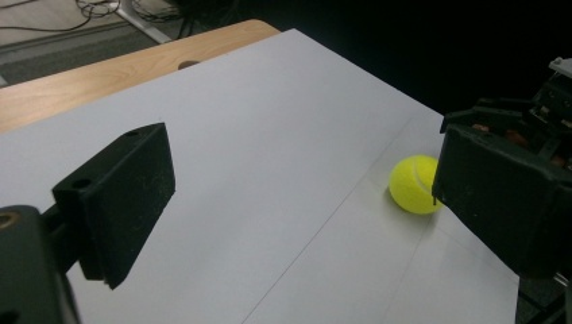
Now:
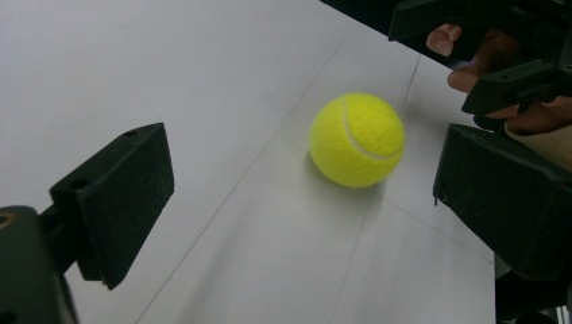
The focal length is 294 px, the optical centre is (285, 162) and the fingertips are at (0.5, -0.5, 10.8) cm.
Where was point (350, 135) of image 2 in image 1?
[417, 179]
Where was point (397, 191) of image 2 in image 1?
[445, 223]
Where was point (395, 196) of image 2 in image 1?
[444, 225]
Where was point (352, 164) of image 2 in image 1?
[417, 196]
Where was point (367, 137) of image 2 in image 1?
[428, 181]
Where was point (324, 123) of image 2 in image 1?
[400, 171]
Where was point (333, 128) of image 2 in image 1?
[407, 174]
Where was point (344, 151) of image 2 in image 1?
[413, 188]
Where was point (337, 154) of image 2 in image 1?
[409, 189]
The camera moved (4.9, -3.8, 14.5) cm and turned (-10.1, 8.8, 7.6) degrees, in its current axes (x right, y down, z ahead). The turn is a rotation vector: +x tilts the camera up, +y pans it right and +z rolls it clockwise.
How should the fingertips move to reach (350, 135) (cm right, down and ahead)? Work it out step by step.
In image 1: (417, 179)
Lens distortion: small, but there's too little parallax to triangulate reliably
Depth ≈ 18.2 cm
Right of the camera = (x - centre x) · depth / focal length = (350 - 285) · 18.2 / 294 = 4.0 cm
Down from the camera = (y - centre y) · depth / focal length = (135 - 162) · 18.2 / 294 = -1.7 cm
From the fingertips = (right, down, depth) - fingertips = (4.0, -1.7, 18.2) - (0.5, -0.5, 10.8) = (3.5, -1.2, 7.4) cm
Between the fingers? no
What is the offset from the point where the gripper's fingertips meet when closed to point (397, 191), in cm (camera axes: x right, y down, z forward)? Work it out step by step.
In image 1: (445, 223)
Lens distortion: small
With the camera's turn undone = (445, 223) rotated by (10.1, -8.8, -7.6) degrees = (392, 151)
Shift in y = 151 - 191 = -40 px
Pixels from centre = 151 - 162 = -11 px
Depth = (focal length · move down - pixels from centre · move ahead) / shift = (294 · (-3.8) - (-11) · 14.5) / (-40) = (-1117.2 - (-159.5)) / (-40) = -957.7 / (-40) = 23.9 cm
Right of the camera = (x - centre x) · depth / focal length = (397 - 285) · 23.9 / 294 = 9.1 cm
Down from the camera = (y - centre y) · depth / focal length = (191 - 162) · 23.9 / 294 = 2.4 cm
From the fingertips = (right, down, depth) - fingertips = (9.1, 2.4, 23.9) - (0.5, -0.5, 10.8) = (8.6, 2.9, 13.1) cm
Between the fingers? no
